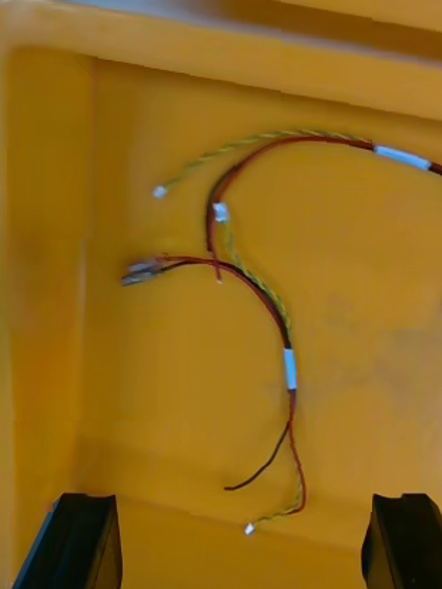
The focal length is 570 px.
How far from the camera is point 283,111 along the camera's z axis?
0.760ft

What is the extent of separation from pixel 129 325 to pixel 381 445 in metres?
0.15

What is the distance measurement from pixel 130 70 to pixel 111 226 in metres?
0.07

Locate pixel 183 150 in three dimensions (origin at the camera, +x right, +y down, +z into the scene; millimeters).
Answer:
(-17, -65, 248)

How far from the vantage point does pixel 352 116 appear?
228 mm

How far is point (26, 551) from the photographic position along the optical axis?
315mm

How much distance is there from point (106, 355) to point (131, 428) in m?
0.05

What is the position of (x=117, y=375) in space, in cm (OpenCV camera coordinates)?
(-5.6, 4.4, 31.7)

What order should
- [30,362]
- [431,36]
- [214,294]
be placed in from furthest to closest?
[214,294], [30,362], [431,36]

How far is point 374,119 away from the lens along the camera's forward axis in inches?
8.92

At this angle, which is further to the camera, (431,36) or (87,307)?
(87,307)

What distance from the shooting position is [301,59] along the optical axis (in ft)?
0.53

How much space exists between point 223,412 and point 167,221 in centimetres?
11.4

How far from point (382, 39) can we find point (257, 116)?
2.33 inches

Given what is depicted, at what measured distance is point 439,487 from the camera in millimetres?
317

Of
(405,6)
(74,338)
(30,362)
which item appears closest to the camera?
(405,6)

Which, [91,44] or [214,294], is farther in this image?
[214,294]

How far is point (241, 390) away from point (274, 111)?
5.84 inches

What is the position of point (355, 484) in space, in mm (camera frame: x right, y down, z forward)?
(76, 106, 326)

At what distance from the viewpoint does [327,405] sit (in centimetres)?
30.2

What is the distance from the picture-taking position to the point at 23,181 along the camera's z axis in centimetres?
20.9

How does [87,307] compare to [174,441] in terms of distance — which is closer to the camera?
[87,307]

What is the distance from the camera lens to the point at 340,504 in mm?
335
